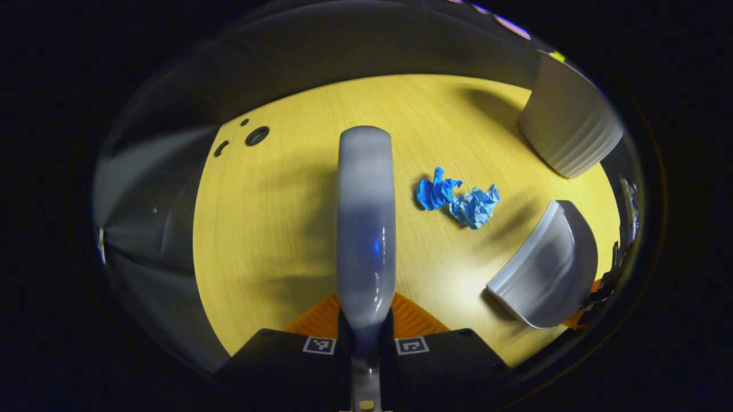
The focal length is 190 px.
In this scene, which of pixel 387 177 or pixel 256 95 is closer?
pixel 387 177

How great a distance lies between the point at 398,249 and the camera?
183 millimetres

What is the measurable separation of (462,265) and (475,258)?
1.7 cm

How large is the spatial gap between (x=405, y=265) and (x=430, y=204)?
0.078m

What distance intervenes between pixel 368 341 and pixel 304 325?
4.0cm

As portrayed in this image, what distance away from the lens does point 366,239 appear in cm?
9.9

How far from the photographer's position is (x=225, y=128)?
311 mm

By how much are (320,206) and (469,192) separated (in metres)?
0.171

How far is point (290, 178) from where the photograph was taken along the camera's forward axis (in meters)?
0.226

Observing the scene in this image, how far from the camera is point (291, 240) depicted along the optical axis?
194mm

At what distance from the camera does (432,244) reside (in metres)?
0.181

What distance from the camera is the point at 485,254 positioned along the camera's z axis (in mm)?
170

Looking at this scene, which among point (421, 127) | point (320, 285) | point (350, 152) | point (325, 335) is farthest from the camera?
point (421, 127)

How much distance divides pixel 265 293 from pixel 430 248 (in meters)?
0.196

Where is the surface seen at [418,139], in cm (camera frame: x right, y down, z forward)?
(7.6, -11.3, 23.6)

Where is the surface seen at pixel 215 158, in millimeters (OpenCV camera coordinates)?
(-314, -121, 272)

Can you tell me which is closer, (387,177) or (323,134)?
(387,177)

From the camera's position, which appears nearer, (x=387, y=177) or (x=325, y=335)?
(x=325, y=335)

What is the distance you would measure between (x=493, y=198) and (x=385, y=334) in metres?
0.174

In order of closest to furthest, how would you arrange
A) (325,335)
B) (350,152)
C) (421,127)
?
(325,335)
(350,152)
(421,127)

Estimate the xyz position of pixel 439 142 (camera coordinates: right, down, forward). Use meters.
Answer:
(0.107, -0.111, 0.232)

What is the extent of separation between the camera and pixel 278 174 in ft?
0.761

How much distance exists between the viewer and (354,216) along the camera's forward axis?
102mm
